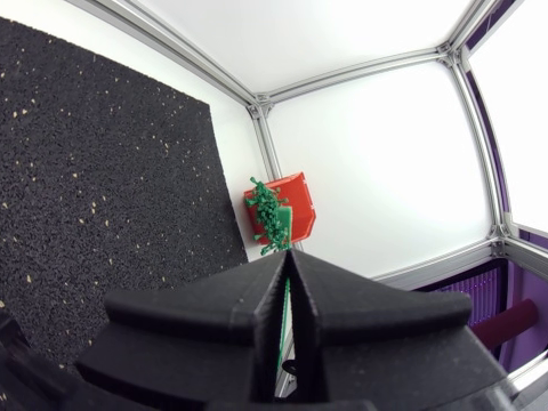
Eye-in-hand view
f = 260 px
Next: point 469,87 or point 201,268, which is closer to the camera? Out of point 469,87 and point 201,268, closest to the camera is point 201,268.
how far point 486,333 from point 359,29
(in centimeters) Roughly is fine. As the crow flies, point 486,333 to point 359,29 is 278 centimetres.
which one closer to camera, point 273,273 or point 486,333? Out of point 273,273 and point 486,333, closest to the camera is point 273,273.
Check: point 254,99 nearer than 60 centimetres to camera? No.
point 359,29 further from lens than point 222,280 Yes.
